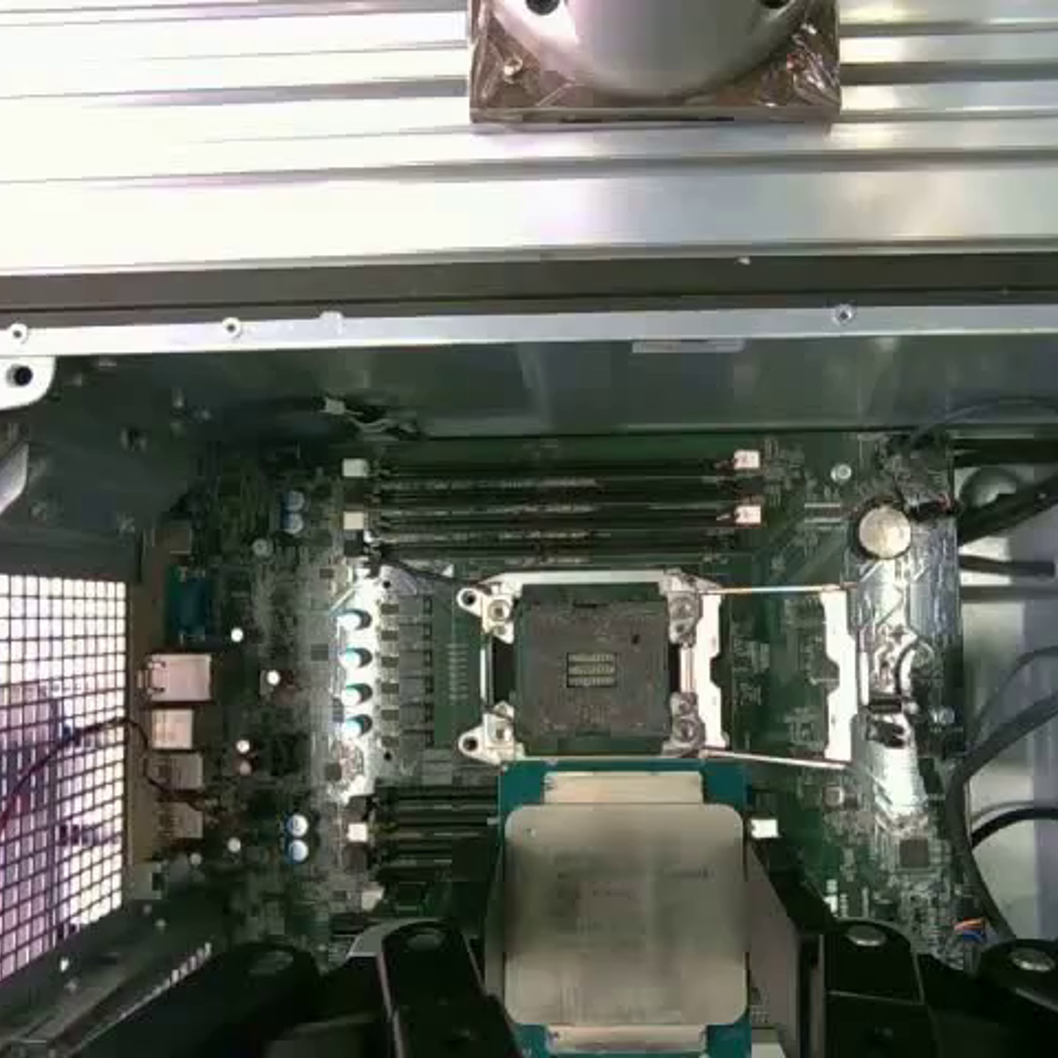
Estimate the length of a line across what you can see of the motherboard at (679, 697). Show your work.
Actual span ≈ 28.2 cm
Opposite edges: (212, 699), (957, 697)
Span in pixels = √((957 - 212)² + (699 - 697)²) = 745 px
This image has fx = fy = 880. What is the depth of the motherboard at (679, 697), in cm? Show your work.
Distance from the camera = focal length · actual span / span in pixels = 880 · 28.2 / 745 = 33.3 cm
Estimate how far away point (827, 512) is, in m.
0.340
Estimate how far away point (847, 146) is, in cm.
37.5
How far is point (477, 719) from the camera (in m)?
0.336
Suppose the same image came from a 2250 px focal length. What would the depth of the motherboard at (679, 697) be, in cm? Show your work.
Distance from the camera = focal length · actual span / span in pixels = 2250 · 28.2 / 745 = 85.2 cm
